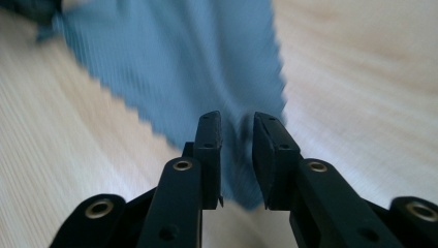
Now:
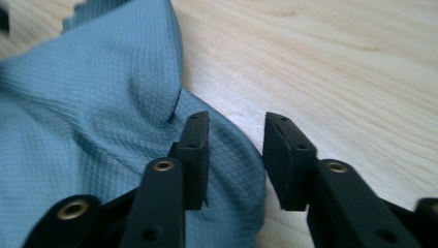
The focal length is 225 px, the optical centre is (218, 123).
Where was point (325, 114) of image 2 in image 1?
[426, 21]
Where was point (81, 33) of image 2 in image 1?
out of view
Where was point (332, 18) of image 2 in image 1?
out of view
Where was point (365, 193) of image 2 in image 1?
on the gripper
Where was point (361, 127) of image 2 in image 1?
out of view
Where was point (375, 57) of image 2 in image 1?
out of view
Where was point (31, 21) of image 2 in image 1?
out of view
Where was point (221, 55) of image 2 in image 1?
out of view
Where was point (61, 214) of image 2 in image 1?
on the gripper
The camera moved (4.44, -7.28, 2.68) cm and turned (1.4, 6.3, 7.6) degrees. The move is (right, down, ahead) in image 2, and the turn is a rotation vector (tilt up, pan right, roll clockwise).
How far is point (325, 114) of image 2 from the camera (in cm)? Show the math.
Same point in image 1: (426, 21)
Lens distortion: small
With the camera's turn undone = (426, 21) rotated by (-1.4, -6.3, -7.6) degrees = (369, 13)
Disparity in y = 13 - 114 = -101 px
Pixels from centre = 13 - 123 = -110 px
Depth = (focal length * move down - pixels from centre * move ahead) / disparity = (225 * (-7.28) - (-110) * 2.68) / (-101) = (-1638 - (-294.8)) / (-101) = -1343.2 / (-101) = 13.3 cm
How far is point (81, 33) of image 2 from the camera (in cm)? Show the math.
Same point in image 1: out of view, so can't triangulate
Depth ~ 15.8 cm
